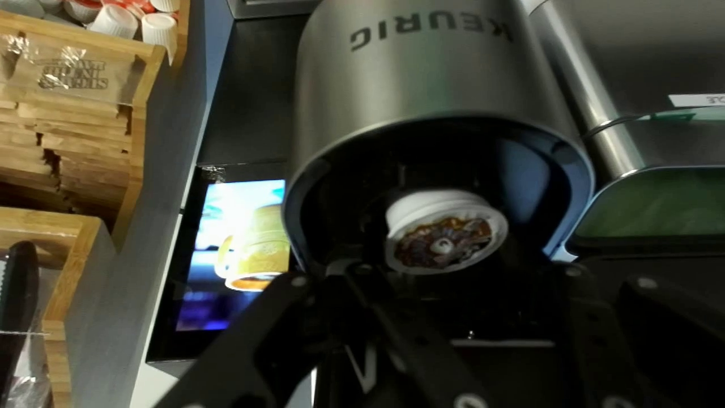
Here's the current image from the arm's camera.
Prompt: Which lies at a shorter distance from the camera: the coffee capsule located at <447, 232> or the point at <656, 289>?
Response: That would be the point at <656, 289>.

